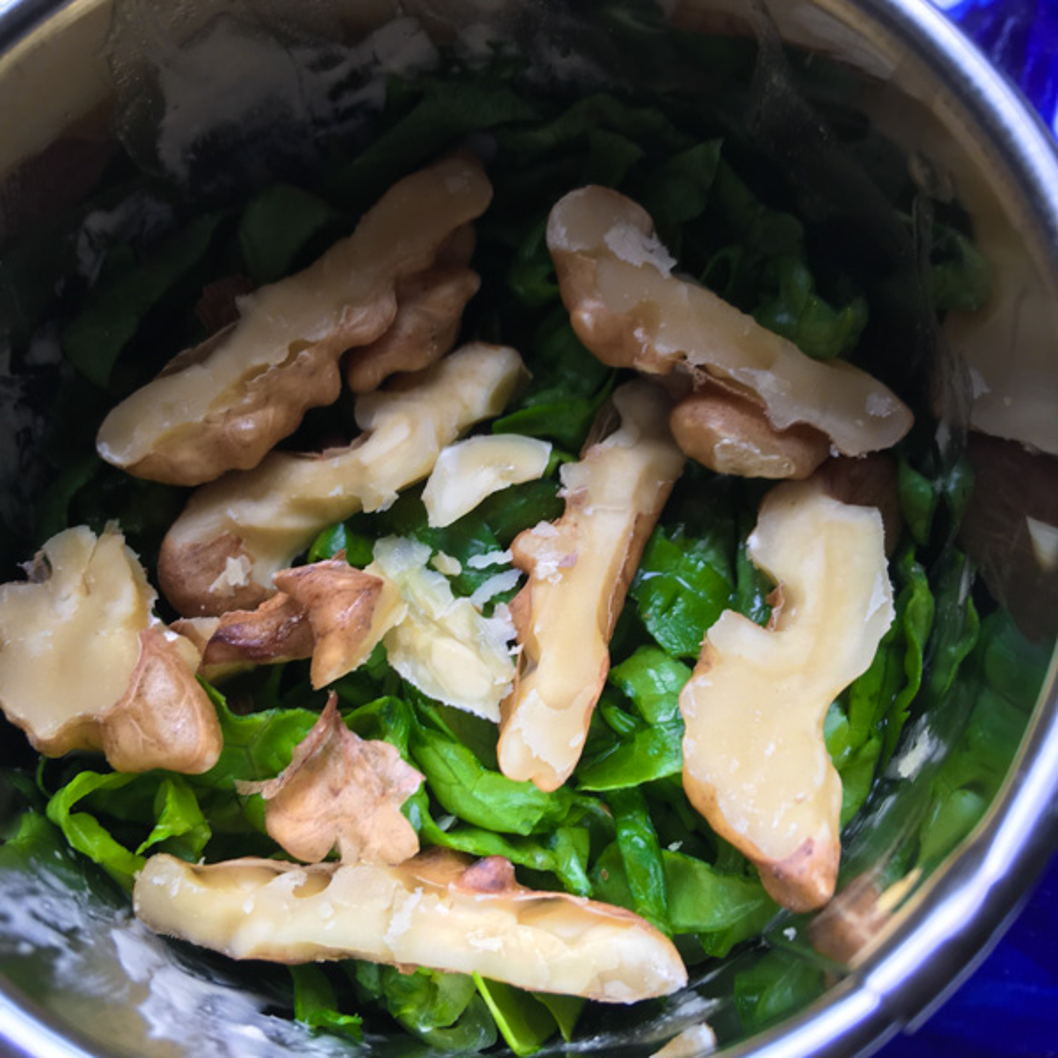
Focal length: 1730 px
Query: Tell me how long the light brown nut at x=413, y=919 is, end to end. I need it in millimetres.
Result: 40 mm
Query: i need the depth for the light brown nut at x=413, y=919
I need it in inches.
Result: 5.0 in
